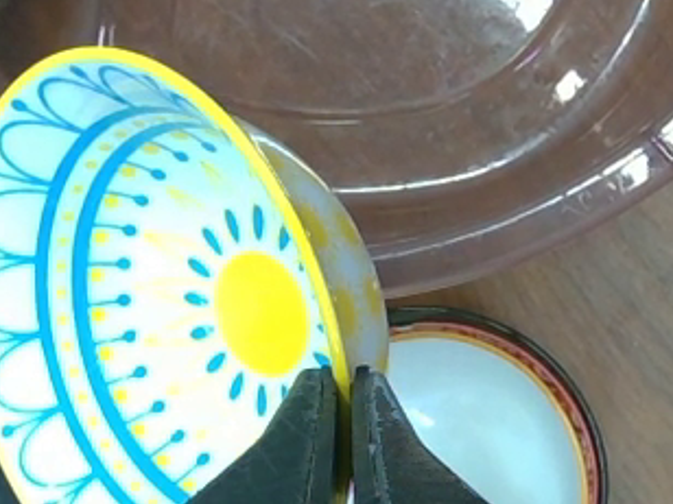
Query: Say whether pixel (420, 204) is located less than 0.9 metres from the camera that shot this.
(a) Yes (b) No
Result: a
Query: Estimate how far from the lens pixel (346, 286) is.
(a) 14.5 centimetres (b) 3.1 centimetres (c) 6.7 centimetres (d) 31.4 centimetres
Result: a
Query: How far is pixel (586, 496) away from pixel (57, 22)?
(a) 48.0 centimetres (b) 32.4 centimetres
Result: b
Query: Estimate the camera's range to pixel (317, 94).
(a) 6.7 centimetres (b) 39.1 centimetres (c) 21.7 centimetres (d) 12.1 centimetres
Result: b
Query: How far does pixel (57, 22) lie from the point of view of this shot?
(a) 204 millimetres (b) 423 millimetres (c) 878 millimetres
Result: b
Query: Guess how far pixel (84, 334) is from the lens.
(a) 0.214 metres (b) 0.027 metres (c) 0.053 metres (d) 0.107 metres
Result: a
